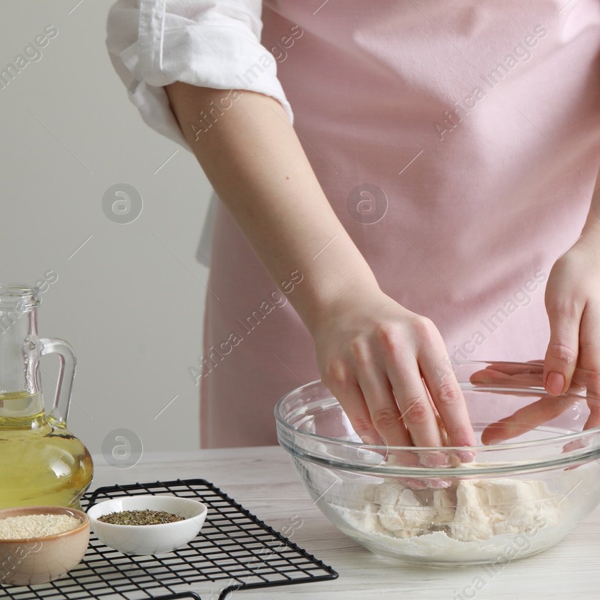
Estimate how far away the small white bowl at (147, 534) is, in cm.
149.9
